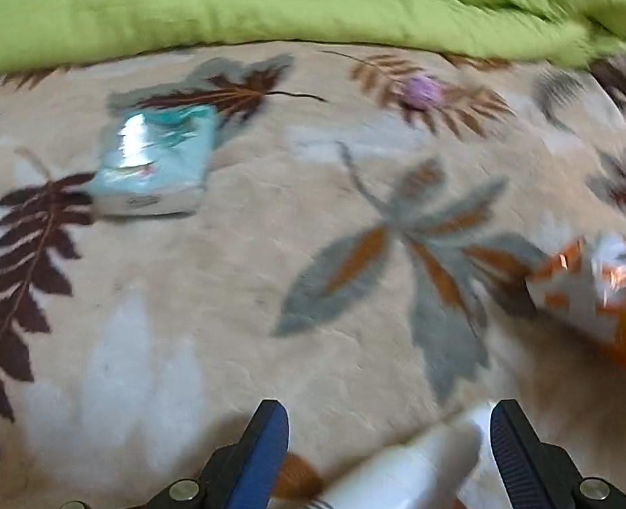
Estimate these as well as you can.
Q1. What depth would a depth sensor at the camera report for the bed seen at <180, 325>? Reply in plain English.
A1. Somewhere near 15.1 centimeters.

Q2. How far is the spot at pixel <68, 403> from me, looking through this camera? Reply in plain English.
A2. It's about 12.2 centimeters away.

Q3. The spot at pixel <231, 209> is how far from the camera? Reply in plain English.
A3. The camera is 19.3 centimeters from the spot at pixel <231, 209>.

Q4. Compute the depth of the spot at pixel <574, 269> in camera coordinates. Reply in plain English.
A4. About 14.8 centimeters from the camera.

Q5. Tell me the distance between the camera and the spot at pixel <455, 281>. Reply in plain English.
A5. About 18.2 centimeters from the camera.

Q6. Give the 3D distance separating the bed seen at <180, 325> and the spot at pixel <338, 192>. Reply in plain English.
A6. Approximately 10.4 centimeters.

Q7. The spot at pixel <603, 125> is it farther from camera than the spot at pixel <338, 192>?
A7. Yep

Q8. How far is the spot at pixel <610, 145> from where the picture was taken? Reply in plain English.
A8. It's roughly 33.9 centimeters from the lens.

